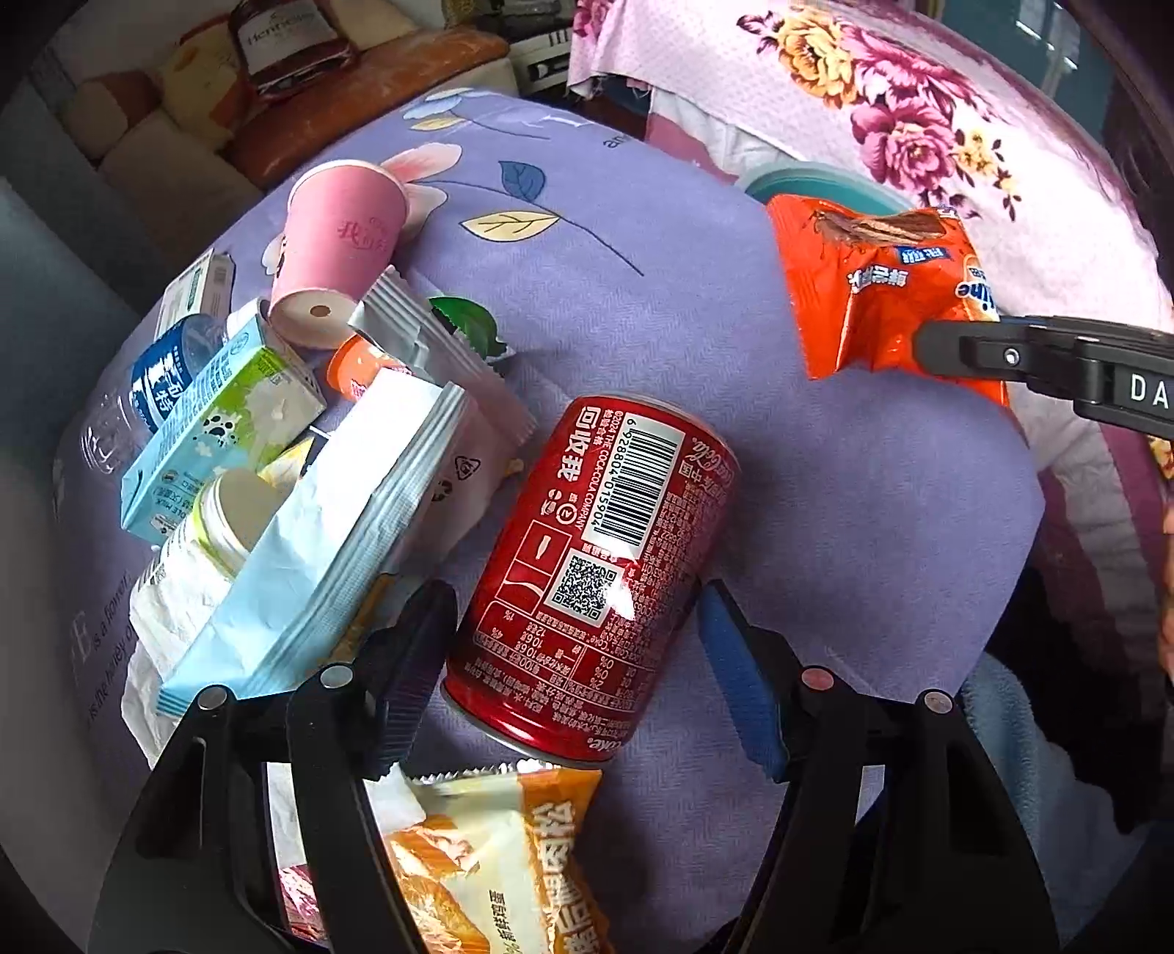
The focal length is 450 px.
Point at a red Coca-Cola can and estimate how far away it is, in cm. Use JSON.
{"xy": [593, 568], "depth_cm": 9.7}
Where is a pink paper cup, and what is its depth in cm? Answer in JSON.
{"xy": [348, 207], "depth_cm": 16.7}
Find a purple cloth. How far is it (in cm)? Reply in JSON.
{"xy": [886, 511], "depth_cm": 14.5}
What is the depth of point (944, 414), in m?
0.153
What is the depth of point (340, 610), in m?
0.102
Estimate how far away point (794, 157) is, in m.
0.404
